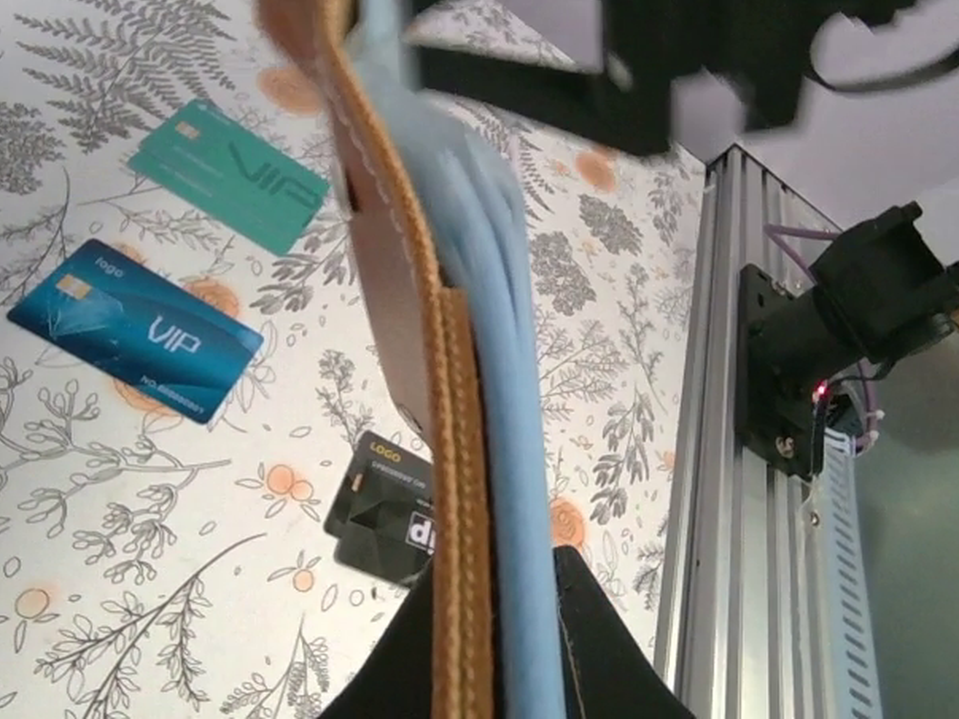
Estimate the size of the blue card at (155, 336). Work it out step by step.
True size ≈ 8.5 cm
Endpoints: (48, 277), (236, 381)
Apparent size = √((236 - 48)² + (381 - 277)²) = 215 px
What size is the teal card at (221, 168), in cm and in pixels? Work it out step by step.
True size ≈ 8.8 cm
Endpoints: (158, 128), (307, 224)
Apparent size = √((307 - 158)² + (224 - 128)²) = 177 px
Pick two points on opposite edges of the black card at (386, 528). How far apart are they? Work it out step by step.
True size ≈ 4.3 cm
Endpoints: (370, 574), (404, 482)
Apparent size = √((404 - 370)² + (574 - 482)²) = 98 px
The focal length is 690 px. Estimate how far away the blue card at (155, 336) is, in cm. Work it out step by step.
Distance = focal length · true size / apparent size = 690 · 8.5 / 215 = 27.3 cm
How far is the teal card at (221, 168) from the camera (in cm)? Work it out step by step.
Distance = focal length · true size / apparent size = 690 · 8.8 / 177 = 34.3 cm
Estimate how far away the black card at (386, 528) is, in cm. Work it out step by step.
Distance = focal length · true size / apparent size = 690 · 4.3 / 98 = 30.3 cm
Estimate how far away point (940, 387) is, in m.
0.693
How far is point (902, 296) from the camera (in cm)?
42.7
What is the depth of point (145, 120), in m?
0.348
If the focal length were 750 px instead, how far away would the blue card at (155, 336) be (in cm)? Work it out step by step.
Distance = focal length · true size / apparent size = 750 · 8.5 / 215 = 29.7 cm
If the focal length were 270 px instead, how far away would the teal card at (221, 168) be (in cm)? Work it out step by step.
Distance = focal length · true size / apparent size = 270 · 8.8 / 177 = 13.4 cm
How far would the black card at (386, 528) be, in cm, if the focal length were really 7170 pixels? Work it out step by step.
Distance = focal length · true size / apparent size = 7170 · 4.3 / 98 = 314.6 cm
